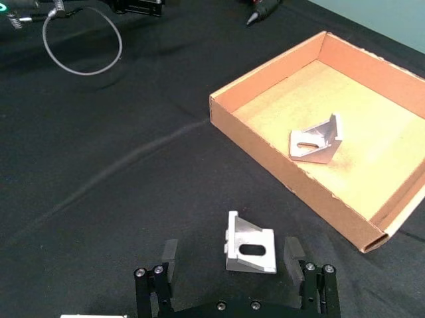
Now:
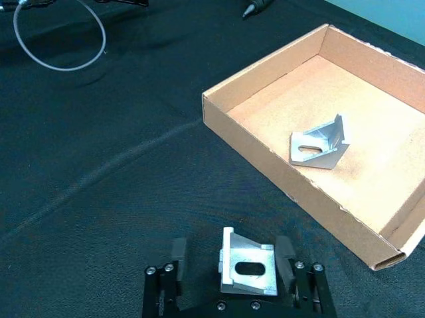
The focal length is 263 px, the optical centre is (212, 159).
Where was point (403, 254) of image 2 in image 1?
[386, 235]
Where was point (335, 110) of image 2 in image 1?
[331, 111]
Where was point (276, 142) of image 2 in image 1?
[277, 139]
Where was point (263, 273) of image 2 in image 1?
[263, 254]
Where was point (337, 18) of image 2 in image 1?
[334, 25]
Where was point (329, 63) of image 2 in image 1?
[327, 67]
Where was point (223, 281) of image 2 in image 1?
[228, 257]
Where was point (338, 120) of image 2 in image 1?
[332, 119]
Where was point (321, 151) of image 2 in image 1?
[317, 147]
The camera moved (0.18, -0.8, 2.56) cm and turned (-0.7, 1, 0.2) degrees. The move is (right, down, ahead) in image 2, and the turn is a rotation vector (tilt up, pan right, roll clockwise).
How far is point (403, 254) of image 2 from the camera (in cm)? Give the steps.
Match in image 1: (386, 235)
Lens distortion: small
Without the rotation = (386, 235) rotated by (0.7, -1, -0.2) degrees = (379, 230)
Shift in x = 379 - 403 = -24 px
Pixels from centre = 379 - 212 = 167 px
Depth = (focal length * move right - pixels from centre * move ahead) / shift = (263 * 0.18 - 167 * 2.56) / (-24) = (47.34 - 427.52) / (-24) = -380.18 / (-24) = 15.8 cm
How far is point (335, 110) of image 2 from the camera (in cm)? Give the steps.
Match in image 1: (331, 111)
Lens distortion: small
Without the rotation = (331, 111) rotated by (0.7, -1, -0.2) degrees = (326, 108)
Shift in x = 326 - 335 = -9 px, too small to triangulate
Depth by eye ≈ 28.7 cm
